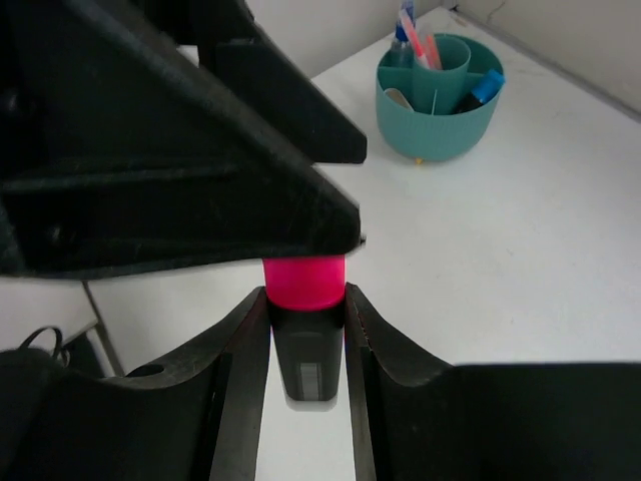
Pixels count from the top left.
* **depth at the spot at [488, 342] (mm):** 405
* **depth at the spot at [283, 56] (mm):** 176
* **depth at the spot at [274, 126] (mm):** 184
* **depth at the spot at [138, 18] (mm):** 81
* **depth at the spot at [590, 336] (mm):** 397
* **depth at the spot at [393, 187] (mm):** 508
